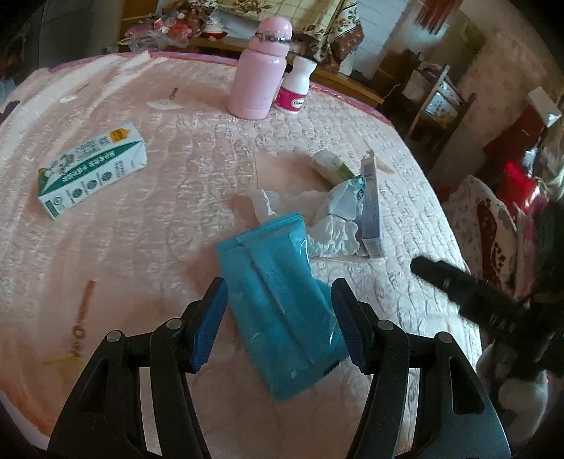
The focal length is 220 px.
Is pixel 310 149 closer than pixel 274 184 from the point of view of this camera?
No

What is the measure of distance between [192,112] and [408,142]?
138.0cm

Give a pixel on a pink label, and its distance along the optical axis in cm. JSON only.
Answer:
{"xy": [290, 100], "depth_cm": 33.1}

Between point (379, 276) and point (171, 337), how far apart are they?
8.00 inches

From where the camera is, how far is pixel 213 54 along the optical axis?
3.236ft

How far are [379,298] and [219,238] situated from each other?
6.35 inches

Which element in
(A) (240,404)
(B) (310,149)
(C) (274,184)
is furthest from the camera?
(B) (310,149)

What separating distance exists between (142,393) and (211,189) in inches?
7.32

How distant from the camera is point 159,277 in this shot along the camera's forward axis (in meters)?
0.140

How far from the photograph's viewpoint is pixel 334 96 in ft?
1.779

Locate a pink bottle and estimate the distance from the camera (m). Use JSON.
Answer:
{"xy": [259, 74], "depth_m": 0.240}

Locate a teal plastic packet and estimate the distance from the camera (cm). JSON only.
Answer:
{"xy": [268, 261], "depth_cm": 14.0}

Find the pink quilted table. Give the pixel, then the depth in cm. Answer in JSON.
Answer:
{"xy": [141, 247], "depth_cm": 14.7}

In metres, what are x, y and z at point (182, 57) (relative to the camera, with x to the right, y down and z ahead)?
(-0.289, -0.516, 0.446)

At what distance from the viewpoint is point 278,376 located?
11.9 centimetres

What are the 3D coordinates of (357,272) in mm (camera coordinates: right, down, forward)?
(77, 41, 202)

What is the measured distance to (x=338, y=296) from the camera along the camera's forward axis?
0.103 metres

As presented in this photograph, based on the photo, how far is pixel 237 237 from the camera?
0.157m

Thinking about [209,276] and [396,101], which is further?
[396,101]

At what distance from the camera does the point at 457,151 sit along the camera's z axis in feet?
3.735

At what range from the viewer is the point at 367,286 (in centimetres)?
19.6
